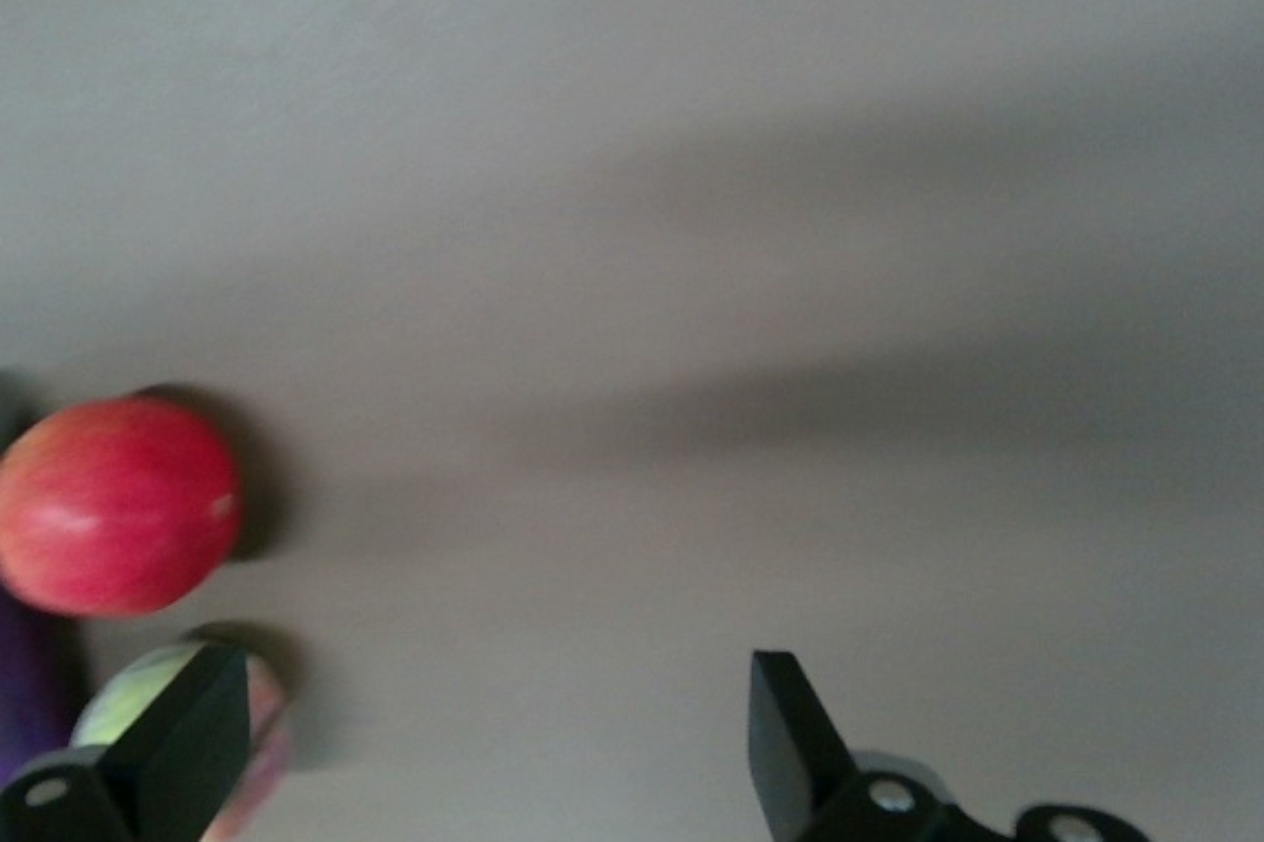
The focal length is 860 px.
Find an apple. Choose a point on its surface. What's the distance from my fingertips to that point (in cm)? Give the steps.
Where the fingertips would meet: at (506, 670), depth ≈ 16.4 cm
Apple: at (111, 500), depth ≈ 27.5 cm
Forward = object depth - fingertip depth = 27.5 - 16.4 = 11.1 cm
Right of the fingertips ≈ -13.5 cm
Down from the fingertips ≈ -1.4 cm
Distance = √(forward² + right² + down²) = √(11.1² + (-13.5)² + (-1.4)²) = 17.5 cm
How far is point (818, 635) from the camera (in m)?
0.328
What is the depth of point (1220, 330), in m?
0.272
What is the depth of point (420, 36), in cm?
27.6
